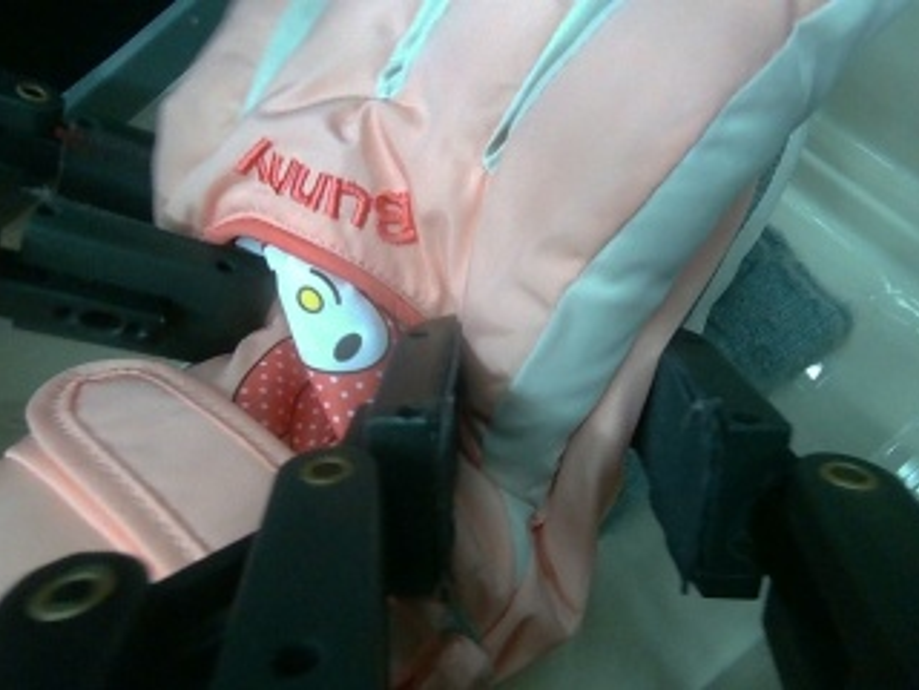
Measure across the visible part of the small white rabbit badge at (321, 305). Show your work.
Physical size ≈ 1.2 cm
Edges: (285, 318), (358, 293)
Size in pixels = √((358 - 285)² + (318 - 293)²) = 77 px
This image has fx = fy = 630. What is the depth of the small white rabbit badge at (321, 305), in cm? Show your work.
Distance = focal length × physical size / size in pixels = 630 × 1.2 / 77 = 9.8 cm
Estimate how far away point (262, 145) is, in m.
0.090
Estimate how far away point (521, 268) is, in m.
0.075
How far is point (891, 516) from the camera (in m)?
0.060
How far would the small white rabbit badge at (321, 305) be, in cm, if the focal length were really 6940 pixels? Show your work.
Distance = focal length × physical size / size in pixels = 6940 × 1.2 / 77 = 108.2 cm
